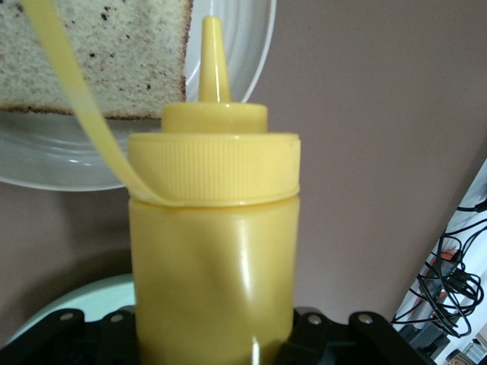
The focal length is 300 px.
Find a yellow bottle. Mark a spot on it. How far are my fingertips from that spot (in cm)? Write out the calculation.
Where the fingertips would meet: at (225, 290), depth: about 16.4 cm
Yellow bottle: at (214, 255), depth: about 8.0 cm
Forward = object depth - fingertip depth = 8.0 - 16.4 = -8.4 cm
Right of the fingertips: about 0.2 cm
Down from the fingertips: about -4.0 cm
Straight-line distance = sqrt(forward^2 + right^2 + down^2) = sqrt((-8.4)^2 + 0.2^2 + (-4.0)^2) = 9.3 cm
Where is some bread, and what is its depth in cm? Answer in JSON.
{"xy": [129, 43], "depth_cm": 16.0}
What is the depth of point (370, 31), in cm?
23.5
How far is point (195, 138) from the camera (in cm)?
7.7
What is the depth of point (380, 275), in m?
0.477
